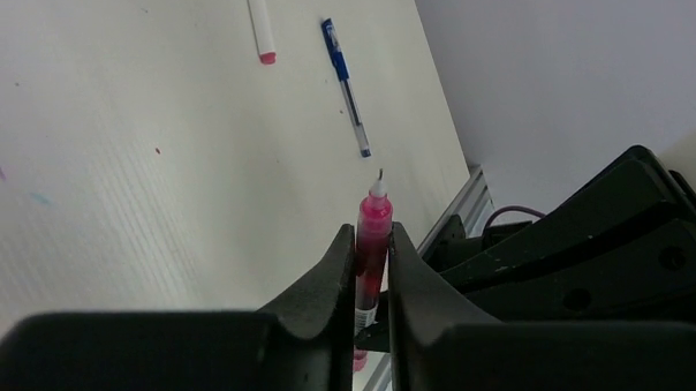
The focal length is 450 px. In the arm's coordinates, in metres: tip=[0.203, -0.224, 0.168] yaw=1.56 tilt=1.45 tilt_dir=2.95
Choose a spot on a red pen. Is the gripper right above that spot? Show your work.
Red pen: pixel (375, 211)
Spot straight below the gripper: (103, 292)
Error right in the image ≈ -0.024 m (measured parallel to the ground, though from here the point appears right of the landing spot)
Error up in the image ≈ -0.005 m (measured parallel to the ground, though from here the point appears above the landing spot)
Image right, in the arm's axes = (cos(yaw), sin(yaw)) = (cos(1.56), sin(1.56)) = (0.011, 1.000)
Image up, in the arm's axes = (-sin(yaw), cos(yaw)) = (-1.000, 0.011)
Move = error right × image right + error up × image up = -0.024 × (0.011, 1.000) + (-0.005) × (-1.000, 0.011) = (0.005, -0.024) m
Target = tip + move = (0.203, -0.224) + (0.005, -0.024) = (0.208, -0.248) m
Length of the move = √(0.005² + (-0.024)²) = 0.025 m
Lined up (within 0.02 m)? 0.025 ≥ 0.02, so no
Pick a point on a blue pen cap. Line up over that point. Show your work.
Blue pen cap: pixel (328, 30)
Spot straight below the gripper: (103, 292)
Error right in the image ≈ 0.147 m
Error up in the image ≈ 0.294 m
Image right, in the arm's axes = (cos(yaw), sin(yaw)) = (cos(1.56), sin(1.56)) = (0.011, 1.000)
Image up, in the arm's axes = (-sin(yaw), cos(yaw)) = (-1.000, 0.011)
Move = error right × image right + error up × image up = 0.147 × (0.011, 1.000) + 0.294 × (-1.000, 0.011) = (-0.292, 0.150) m
Target = tip + move = (0.203, -0.224) + (-0.292, 0.150) = (-0.089, -0.074) m
Length of the move = √((-0.292)² + 0.150²) = 0.328 m
Lined up already (within 0.02 m)? 0.328 ≥ 0.02, so no
